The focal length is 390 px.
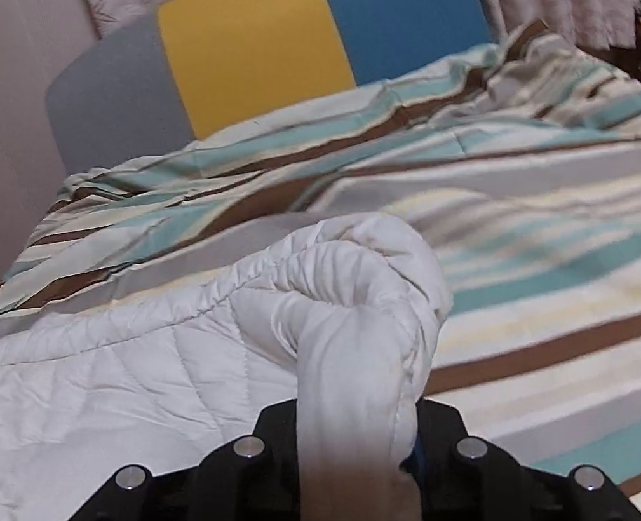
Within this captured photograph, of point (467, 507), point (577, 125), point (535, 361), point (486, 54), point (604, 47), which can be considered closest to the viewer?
point (467, 507)

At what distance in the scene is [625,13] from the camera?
77.7 centimetres

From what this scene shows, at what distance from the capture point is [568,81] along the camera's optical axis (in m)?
0.546

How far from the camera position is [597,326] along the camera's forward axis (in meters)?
0.171

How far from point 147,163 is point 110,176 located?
95mm

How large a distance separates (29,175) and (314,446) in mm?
1561

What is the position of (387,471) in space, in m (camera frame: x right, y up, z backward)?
(0.014, -0.046, -0.075)

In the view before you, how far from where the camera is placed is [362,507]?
7.0cm

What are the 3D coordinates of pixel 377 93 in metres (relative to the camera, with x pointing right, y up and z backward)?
(0.116, 0.365, -0.789)

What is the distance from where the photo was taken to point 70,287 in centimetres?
42.7

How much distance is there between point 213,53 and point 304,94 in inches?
9.17

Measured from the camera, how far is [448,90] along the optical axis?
0.736 meters

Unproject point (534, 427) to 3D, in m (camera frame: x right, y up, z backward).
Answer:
(0.097, -0.076, -0.147)

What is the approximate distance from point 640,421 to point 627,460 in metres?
0.021

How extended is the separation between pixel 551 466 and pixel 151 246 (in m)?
0.452

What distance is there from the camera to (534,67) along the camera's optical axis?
0.601 meters

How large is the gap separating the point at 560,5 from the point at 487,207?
1.053 metres

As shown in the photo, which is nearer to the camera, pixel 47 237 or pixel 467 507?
pixel 467 507

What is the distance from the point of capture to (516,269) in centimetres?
22.2

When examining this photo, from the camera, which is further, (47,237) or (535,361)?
(47,237)

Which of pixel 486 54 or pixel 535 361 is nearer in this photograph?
pixel 535 361

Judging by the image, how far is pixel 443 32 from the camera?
0.778 metres

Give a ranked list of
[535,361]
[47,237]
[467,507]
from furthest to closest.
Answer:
[47,237] → [535,361] → [467,507]
